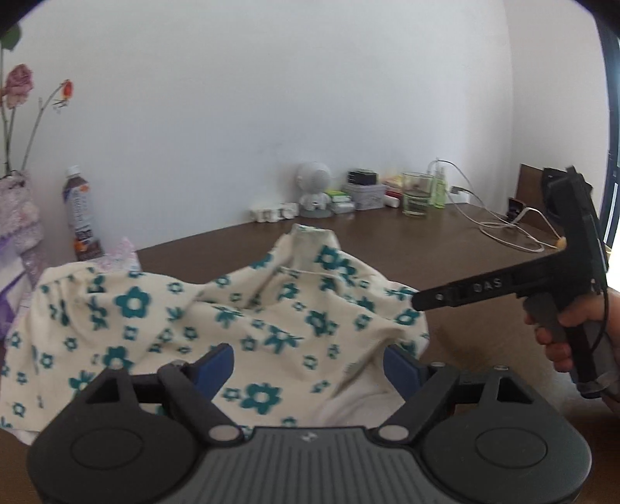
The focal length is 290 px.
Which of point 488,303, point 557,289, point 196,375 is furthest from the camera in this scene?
point 488,303

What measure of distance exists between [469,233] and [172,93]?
731 millimetres

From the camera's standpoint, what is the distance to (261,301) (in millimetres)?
298

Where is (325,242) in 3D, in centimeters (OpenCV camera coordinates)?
(1.7, -4.2, 31.6)

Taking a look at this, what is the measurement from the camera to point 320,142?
68.3 cm

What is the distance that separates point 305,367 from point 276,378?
0.026m

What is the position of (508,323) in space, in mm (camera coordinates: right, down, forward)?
(255, 55, 302)

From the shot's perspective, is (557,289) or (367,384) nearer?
(557,289)

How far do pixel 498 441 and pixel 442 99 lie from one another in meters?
1.118

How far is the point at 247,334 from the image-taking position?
0.244 m

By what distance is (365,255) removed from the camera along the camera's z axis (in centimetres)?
48.5

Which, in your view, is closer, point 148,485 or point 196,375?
point 148,485

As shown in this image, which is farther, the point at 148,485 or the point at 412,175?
the point at 412,175

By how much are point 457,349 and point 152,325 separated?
294 mm

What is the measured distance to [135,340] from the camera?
19.9 centimetres

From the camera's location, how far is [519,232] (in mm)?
621

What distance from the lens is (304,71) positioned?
1.881 feet

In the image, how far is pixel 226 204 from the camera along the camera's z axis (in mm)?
630

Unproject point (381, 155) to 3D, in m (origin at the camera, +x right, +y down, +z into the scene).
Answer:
(0.217, -0.376, 0.793)

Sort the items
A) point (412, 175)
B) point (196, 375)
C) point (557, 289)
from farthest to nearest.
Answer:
point (412, 175) → point (557, 289) → point (196, 375)

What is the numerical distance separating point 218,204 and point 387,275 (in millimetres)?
415

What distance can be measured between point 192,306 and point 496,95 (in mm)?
1554

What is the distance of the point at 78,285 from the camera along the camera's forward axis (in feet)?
0.680
